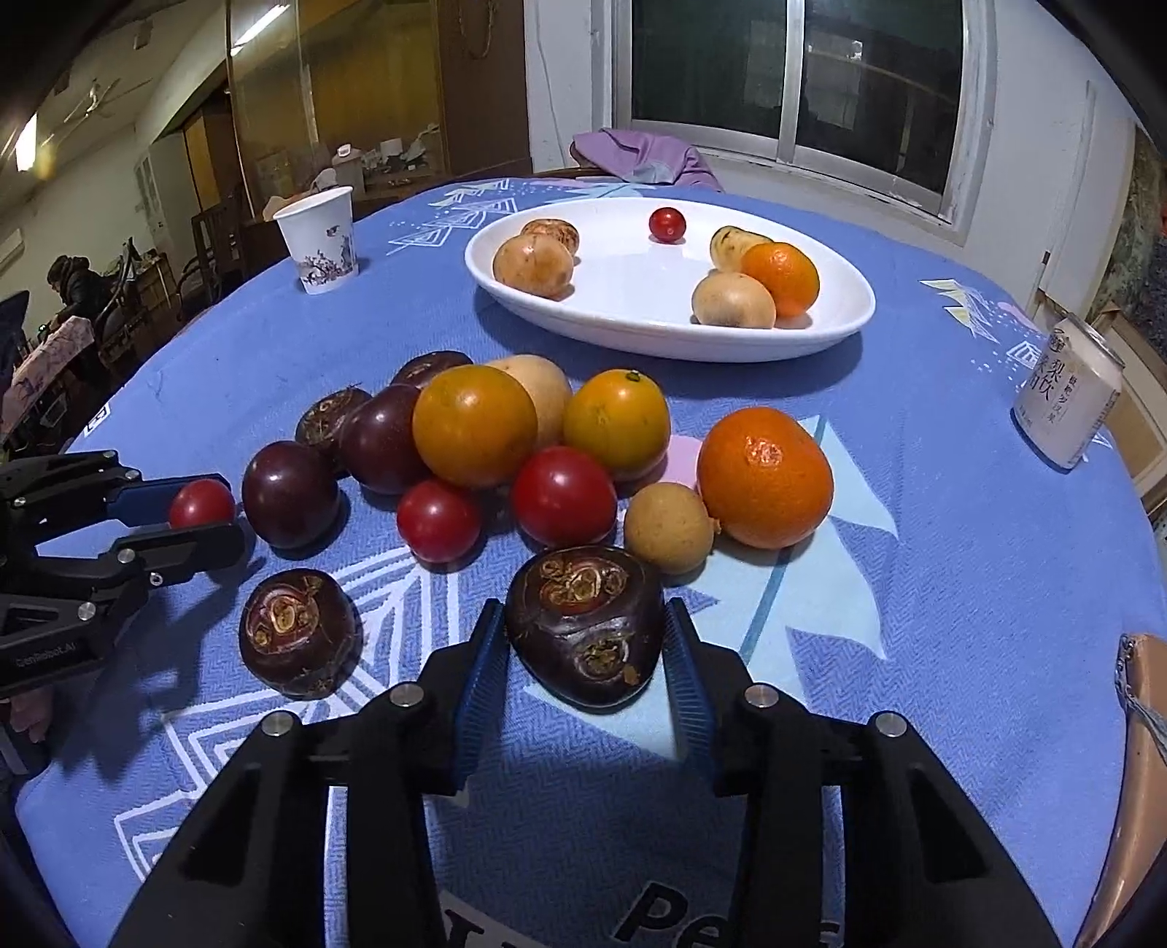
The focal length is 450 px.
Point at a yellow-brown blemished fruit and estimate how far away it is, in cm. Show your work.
Position in the image: (670, 528)
Edges: (630, 502), (710, 551)
Span in pixels = sqrt((710 - 630)^2 + (551 - 502)^2) = 94 px
True span: about 2.7 cm
Distance from the camera = focal length * true span / span in pixels = 450 * 2.7 / 94 = 12.9 cm
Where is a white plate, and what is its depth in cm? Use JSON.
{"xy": [634, 284], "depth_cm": 26.1}
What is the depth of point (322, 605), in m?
0.112
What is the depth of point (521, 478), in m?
0.133
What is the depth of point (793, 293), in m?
0.201
